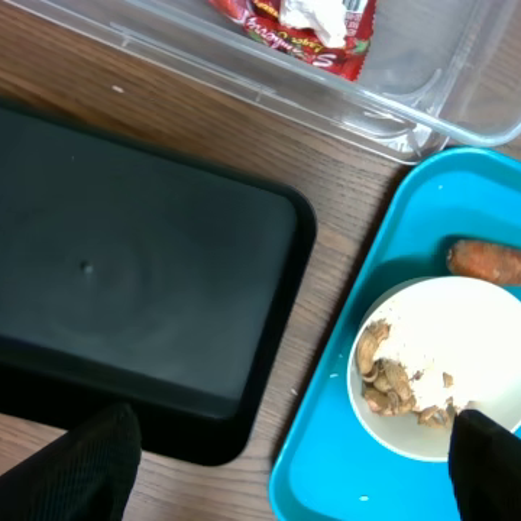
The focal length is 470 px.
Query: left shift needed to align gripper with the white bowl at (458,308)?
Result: no
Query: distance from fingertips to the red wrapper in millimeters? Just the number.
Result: 221
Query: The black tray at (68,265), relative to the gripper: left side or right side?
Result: left
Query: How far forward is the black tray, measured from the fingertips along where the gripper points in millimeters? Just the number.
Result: 206
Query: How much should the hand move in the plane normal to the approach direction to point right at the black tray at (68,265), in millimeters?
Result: left 150 and down 66
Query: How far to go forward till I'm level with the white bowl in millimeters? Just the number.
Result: 184
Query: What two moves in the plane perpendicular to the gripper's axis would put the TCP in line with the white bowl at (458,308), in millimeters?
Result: right 103 and down 86
